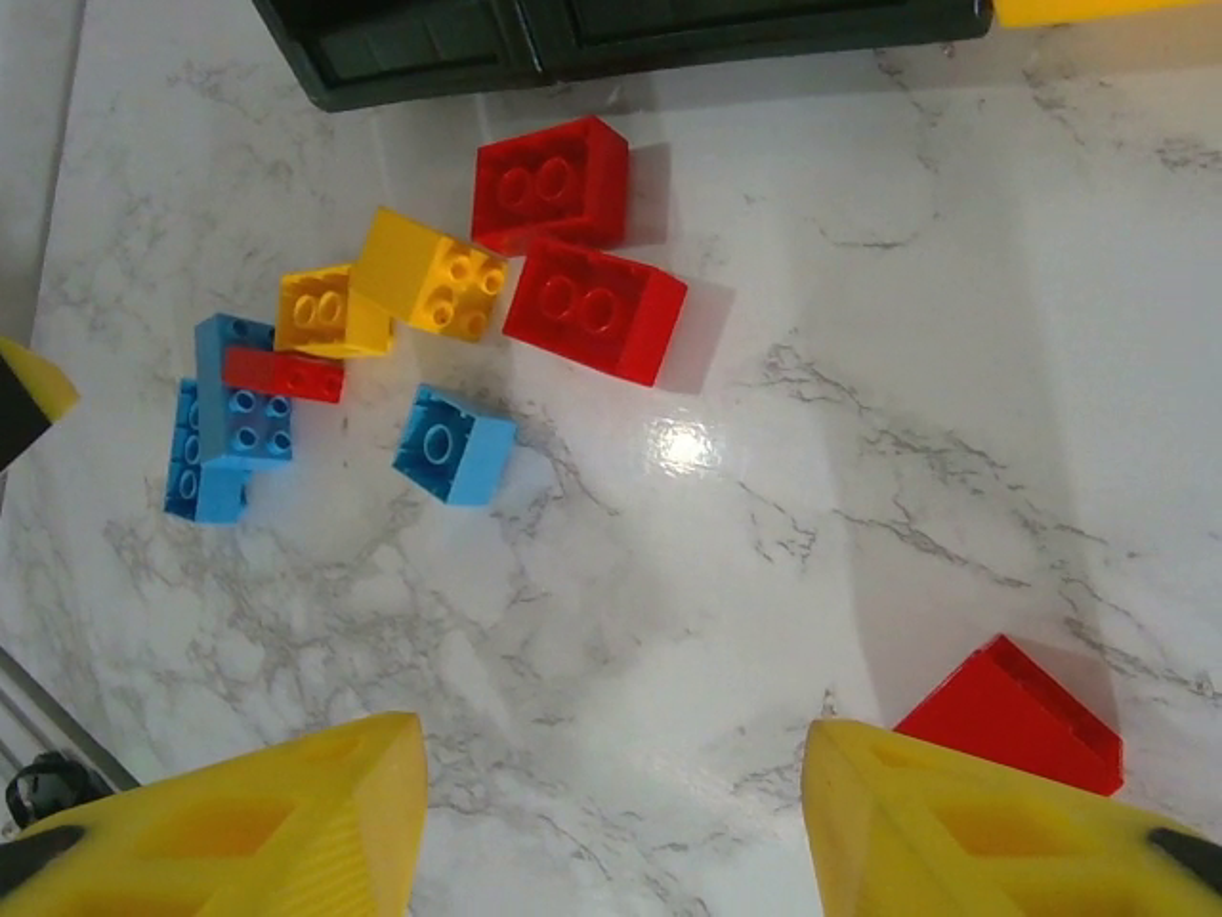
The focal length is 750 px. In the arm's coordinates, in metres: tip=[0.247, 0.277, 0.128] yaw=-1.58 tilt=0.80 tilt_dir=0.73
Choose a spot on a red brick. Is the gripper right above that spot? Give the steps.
Red brick: at (1012, 717)
Going straight down, the gripper lands at: (878, 661)
Error right in the picture ~ 0.034 m
Error up in the picture ~ -0.006 m
Picture right, in the arm's axes = (cos(yaw), sin(yaw)) = (cos(-1.58), sin(-1.58)) = (-0.009, -1.000)
Picture up, in the arm's axes = (-sin(yaw), cos(yaw)) = (1.000, -0.009)
Move = error right * picture right + error up * picture up = 0.034 * (-0.009, -1.000) + (-0.006) * (1.000, -0.009) = (-0.006, -0.034) m
Goal = tip + move = (0.247, 0.277) + (-0.006, -0.034) = (0.241, 0.243) m
Distance to move = sqrt((-0.006)**2 + (-0.034)**2) = 0.035 m
Lined up (within 0.02 m)? 0.035 >= 0.02, so no
